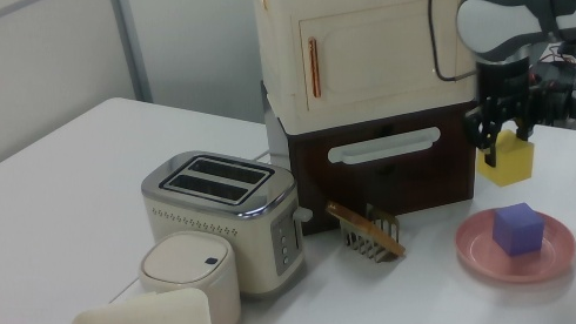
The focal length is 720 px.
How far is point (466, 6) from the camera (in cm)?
86.0
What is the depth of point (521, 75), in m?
1.02
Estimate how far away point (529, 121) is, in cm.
109.5
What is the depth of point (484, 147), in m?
1.09
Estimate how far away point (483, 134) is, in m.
1.10
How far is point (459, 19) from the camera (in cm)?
87.9
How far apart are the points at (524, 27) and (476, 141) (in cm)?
28.3
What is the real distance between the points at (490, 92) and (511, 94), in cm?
3.0
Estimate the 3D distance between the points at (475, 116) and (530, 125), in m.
0.11
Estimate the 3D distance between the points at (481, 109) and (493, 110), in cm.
1.8
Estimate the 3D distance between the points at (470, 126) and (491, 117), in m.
0.04
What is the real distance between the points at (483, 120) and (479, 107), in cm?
3.8
